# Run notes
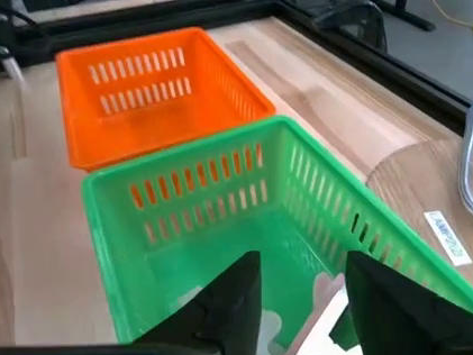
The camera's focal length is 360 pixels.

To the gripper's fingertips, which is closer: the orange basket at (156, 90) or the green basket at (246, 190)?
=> green basket
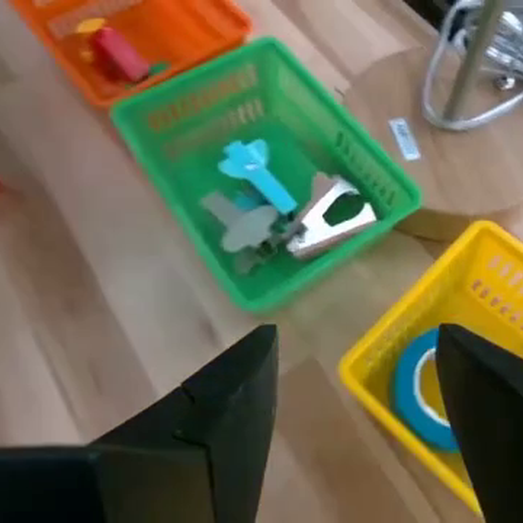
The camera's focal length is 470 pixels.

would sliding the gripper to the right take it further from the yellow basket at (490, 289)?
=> No.
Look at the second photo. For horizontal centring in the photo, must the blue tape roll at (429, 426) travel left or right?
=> left
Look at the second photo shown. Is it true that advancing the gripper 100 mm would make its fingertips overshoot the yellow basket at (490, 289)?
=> No.
